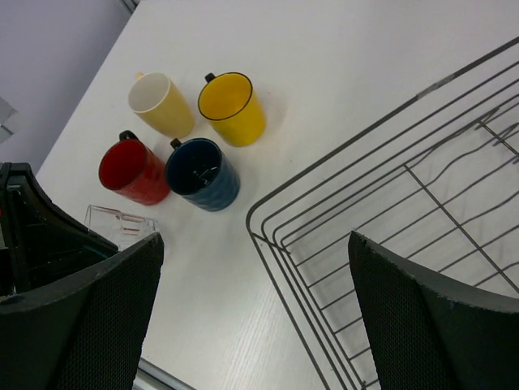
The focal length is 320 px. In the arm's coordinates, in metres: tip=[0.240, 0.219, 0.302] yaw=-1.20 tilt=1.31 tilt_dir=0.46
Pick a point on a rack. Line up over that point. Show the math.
Rack: pixel (424, 182)
Where the gripper would land: (327, 301)
Offset right in the image: about 0.139 m
Offset up in the image: about 0.141 m
Image right, in the arm's axes = (cos(yaw), sin(yaw)) = (cos(-1.20), sin(-1.20)) = (0.362, -0.932)
Image up, in the arm's axes = (-sin(yaw), cos(yaw)) = (0.932, 0.362)
Move = offset right * image right + offset up * image up = 0.139 * (0.362, -0.932) + 0.141 * (0.932, 0.362) = (0.182, -0.079) m
New position = tip + move = (0.240, 0.219) + (0.182, -0.079) = (0.422, 0.140) m
Length of the move = sqrt(0.182^2 + (-0.079)^2) = 0.198 m
Already lined up (within 0.02 m)? 0.198 >= 0.02, so no
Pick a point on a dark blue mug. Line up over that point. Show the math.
Dark blue mug: pixel (200, 175)
Where the gripper would land: (327, 301)
Offset right in the image: about -0.181 m
Offset up in the image: about 0.199 m
Image right, in the arm's axes = (cos(yaw), sin(yaw)) = (cos(-1.20), sin(-1.20)) = (0.362, -0.932)
Image up, in the arm's axes = (-sin(yaw), cos(yaw)) = (0.932, 0.362)
Move = offset right * image right + offset up * image up = -0.181 * (0.362, -0.932) + 0.199 * (0.932, 0.362) = (0.120, 0.241) m
New position = tip + move = (0.240, 0.219) + (0.120, 0.241) = (0.360, 0.460) m
Length of the move = sqrt(0.120^2 + 0.241^2) = 0.269 m
Already lined up (within 0.02 m)? 0.269 >= 0.02, so no
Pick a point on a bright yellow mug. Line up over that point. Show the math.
Bright yellow mug: pixel (229, 105)
Where the gripper would land: (327, 301)
Offset right in the image: about -0.127 m
Offset up in the image: about 0.312 m
Image right, in the arm's axes = (cos(yaw), sin(yaw)) = (cos(-1.20), sin(-1.20)) = (0.362, -0.932)
Image up, in the arm's axes = (-sin(yaw), cos(yaw)) = (0.932, 0.362)
Move = offset right * image right + offset up * image up = -0.127 * (0.362, -0.932) + 0.312 * (0.932, 0.362) = (0.245, 0.231) m
New position = tip + move = (0.240, 0.219) + (0.245, 0.231) = (0.485, 0.450) m
Length of the move = sqrt(0.245^2 + 0.231^2) = 0.337 m
Already lined up (within 0.02 m)? 0.337 >= 0.02, so no
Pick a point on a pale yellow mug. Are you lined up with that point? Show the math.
Pale yellow mug: pixel (168, 101)
Where the gripper would land: (327, 301)
Offset right in the image: about -0.207 m
Offset up in the image: about 0.296 m
Image right, in the arm's axes = (cos(yaw), sin(yaw)) = (cos(-1.20), sin(-1.20)) = (0.362, -0.932)
Image up, in the arm's axes = (-sin(yaw), cos(yaw)) = (0.932, 0.362)
Move = offset right * image right + offset up * image up = -0.207 * (0.362, -0.932) + 0.296 * (0.932, 0.362) = (0.201, 0.300) m
New position = tip + move = (0.240, 0.219) + (0.201, 0.300) = (0.441, 0.519) m
Length of the move = sqrt(0.201^2 + 0.300^2) = 0.361 m
Lined up (within 0.02 m)? 0.361 >= 0.02, so no
